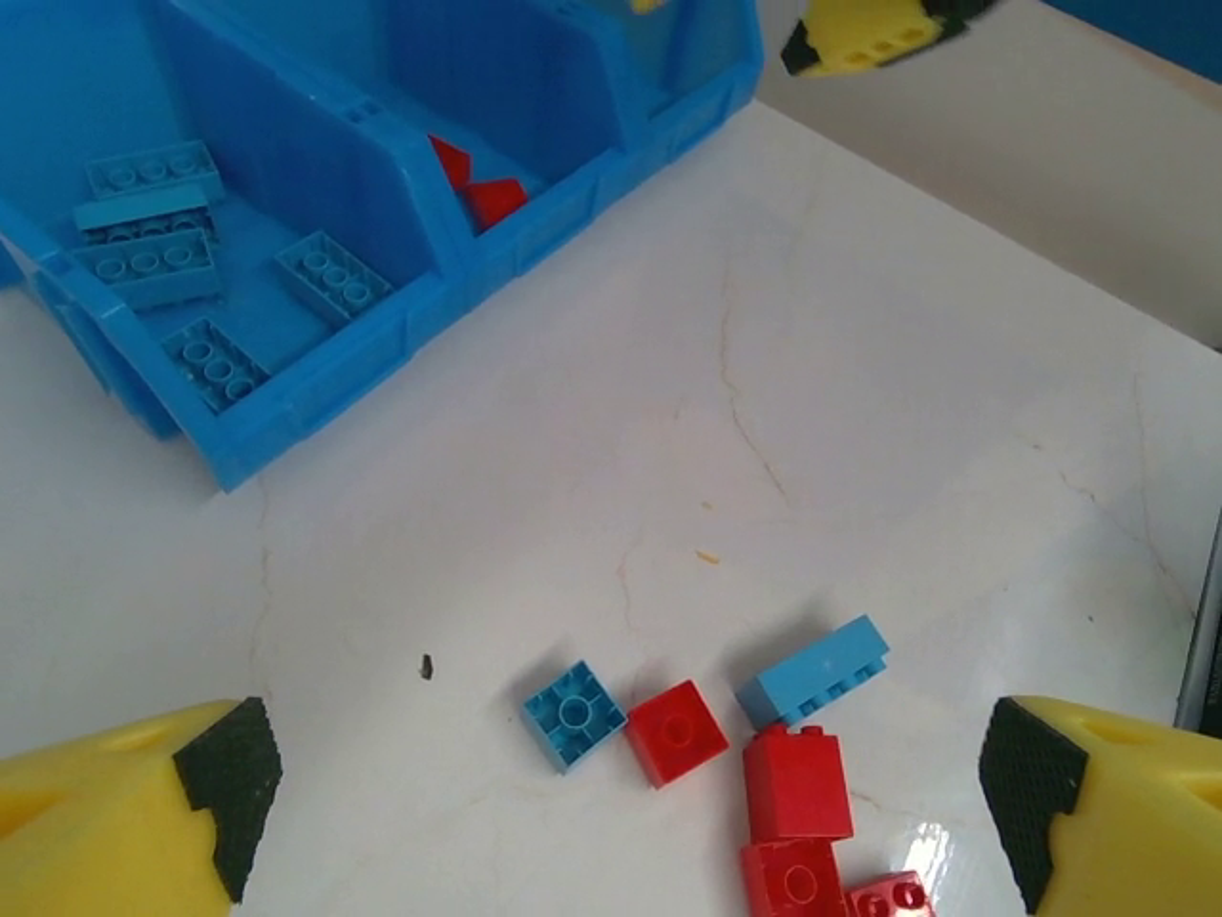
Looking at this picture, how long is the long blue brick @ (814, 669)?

about 6.9 cm

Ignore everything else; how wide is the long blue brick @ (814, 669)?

about 2.4 cm

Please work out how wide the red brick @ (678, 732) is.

about 3.6 cm

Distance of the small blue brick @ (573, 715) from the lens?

about 31.4 cm

